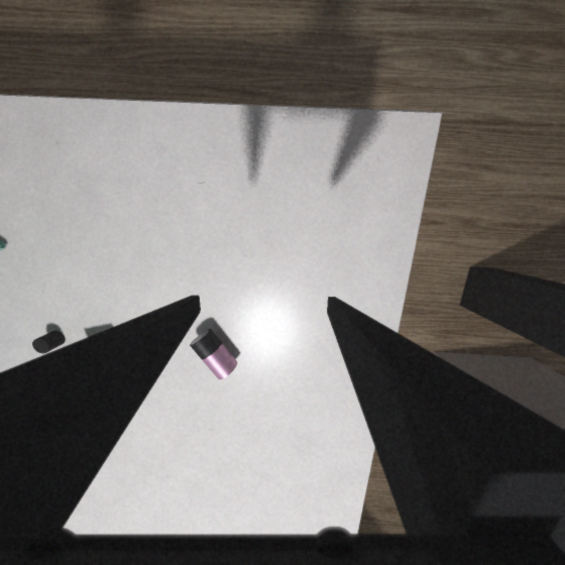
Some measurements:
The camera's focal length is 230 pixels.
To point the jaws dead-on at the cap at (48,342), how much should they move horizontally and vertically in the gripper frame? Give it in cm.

left 30.3 centimetres and down 11.2 centimetres

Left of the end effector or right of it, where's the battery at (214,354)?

left

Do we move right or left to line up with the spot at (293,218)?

right

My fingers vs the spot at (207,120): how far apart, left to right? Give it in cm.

left 7.0 centimetres

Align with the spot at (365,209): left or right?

right

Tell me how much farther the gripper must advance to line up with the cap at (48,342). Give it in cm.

14.0 centimetres

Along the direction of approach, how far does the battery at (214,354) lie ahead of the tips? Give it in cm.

12.1 centimetres

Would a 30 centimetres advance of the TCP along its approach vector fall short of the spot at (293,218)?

nope

